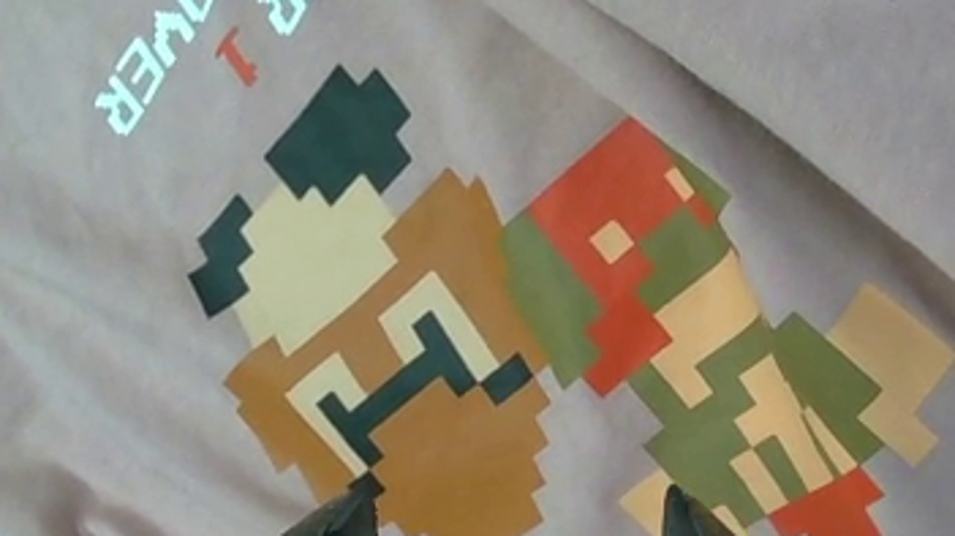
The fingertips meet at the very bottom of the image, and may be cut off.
Looking down the gripper's axis, the fingertips are behind the t-shirt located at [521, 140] by 11 centimetres.
